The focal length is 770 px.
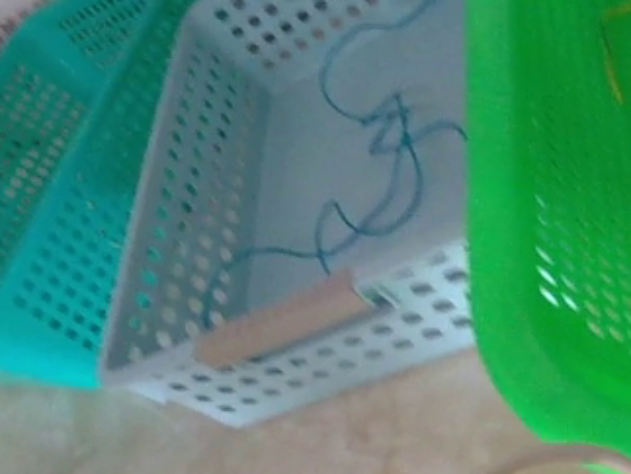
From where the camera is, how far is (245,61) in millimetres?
547

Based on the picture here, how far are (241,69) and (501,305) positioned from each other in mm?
379

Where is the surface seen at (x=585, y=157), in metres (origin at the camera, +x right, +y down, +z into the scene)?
(0.100, -0.030, 0.279)

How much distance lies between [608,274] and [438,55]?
24.3 centimetres

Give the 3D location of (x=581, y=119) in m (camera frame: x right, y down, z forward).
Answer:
(0.102, -0.045, 0.291)

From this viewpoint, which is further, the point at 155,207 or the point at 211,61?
the point at 211,61

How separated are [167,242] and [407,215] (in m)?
0.129

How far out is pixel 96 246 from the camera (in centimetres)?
48.3

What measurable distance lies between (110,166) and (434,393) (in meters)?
0.263

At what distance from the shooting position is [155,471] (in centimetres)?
42.5

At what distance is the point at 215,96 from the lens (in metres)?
0.511

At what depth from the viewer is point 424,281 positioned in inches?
11.04

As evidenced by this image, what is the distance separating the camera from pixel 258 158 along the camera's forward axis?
519 millimetres

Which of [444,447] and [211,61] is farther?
[211,61]

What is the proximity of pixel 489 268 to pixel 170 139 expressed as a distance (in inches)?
11.07

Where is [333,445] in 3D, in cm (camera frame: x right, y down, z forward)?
(0.8, 9.7, 35.1)

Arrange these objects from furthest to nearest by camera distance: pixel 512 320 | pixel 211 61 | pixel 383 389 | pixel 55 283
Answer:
1. pixel 211 61
2. pixel 55 283
3. pixel 383 389
4. pixel 512 320

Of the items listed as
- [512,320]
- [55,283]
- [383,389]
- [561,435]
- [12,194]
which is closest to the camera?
[561,435]

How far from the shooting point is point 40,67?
0.710 metres

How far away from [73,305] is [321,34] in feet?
0.781

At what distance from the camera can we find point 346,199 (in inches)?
17.34

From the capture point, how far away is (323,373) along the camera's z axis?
0.348 meters
